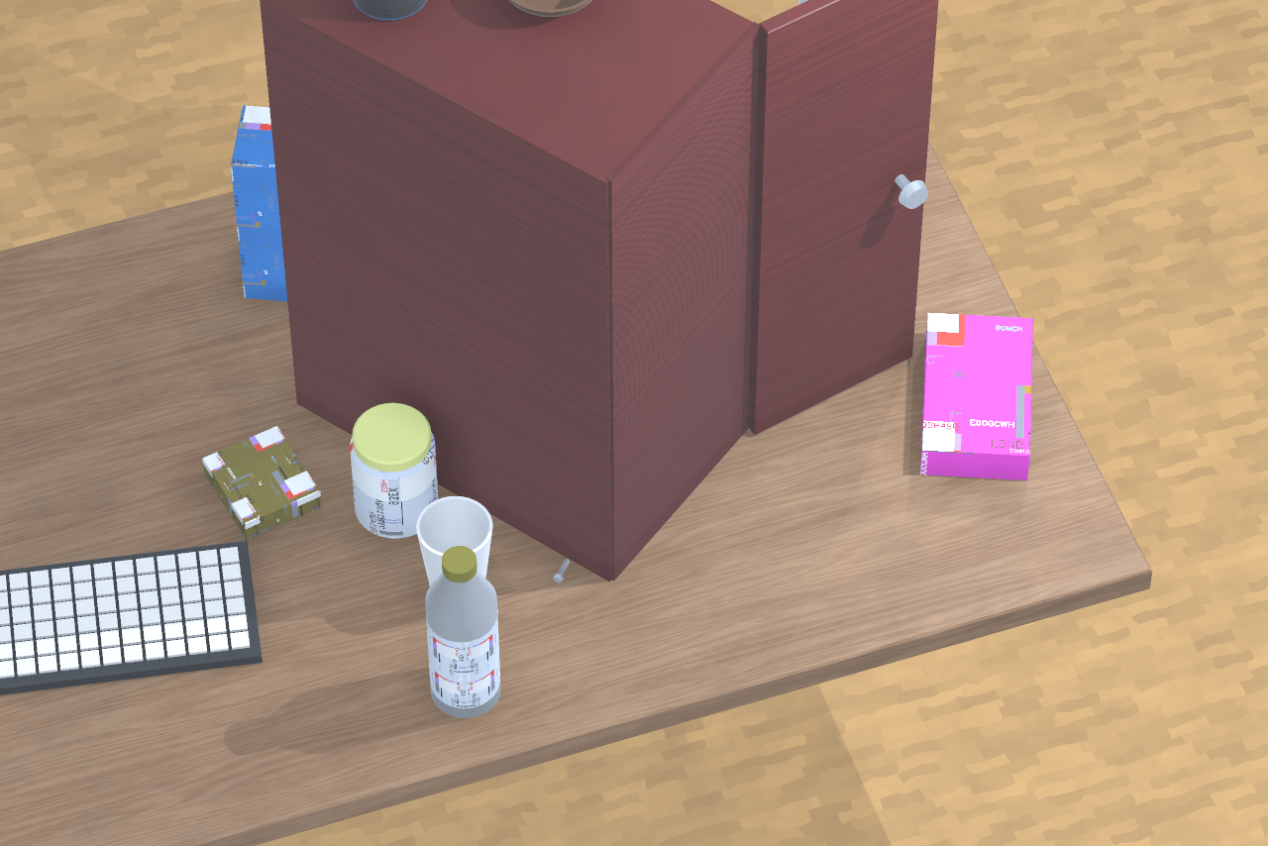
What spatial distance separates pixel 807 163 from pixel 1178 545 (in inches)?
45.68

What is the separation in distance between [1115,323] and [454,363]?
52.80 inches

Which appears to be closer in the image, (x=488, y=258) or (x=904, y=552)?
(x=488, y=258)

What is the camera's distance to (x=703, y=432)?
4198 mm

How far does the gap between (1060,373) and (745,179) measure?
49.46 inches

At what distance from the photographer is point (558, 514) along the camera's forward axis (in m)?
4.16

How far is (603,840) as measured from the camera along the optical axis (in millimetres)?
4800

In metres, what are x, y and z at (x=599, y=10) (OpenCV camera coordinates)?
(-0.029, -0.345, 3.874)

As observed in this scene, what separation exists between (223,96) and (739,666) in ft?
5.12

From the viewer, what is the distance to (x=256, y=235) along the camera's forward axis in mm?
4314

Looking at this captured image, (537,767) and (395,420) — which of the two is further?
(537,767)

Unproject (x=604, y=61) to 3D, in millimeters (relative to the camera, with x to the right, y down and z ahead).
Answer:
(-24, -299, 3838)

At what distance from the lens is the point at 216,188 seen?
17.574ft

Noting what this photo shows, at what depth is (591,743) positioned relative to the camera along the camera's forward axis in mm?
4096

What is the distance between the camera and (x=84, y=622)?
13.561ft

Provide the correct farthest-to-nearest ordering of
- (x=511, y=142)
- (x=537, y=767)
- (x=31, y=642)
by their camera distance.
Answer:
(x=537, y=767), (x=31, y=642), (x=511, y=142)

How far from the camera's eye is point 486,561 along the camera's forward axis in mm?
4123
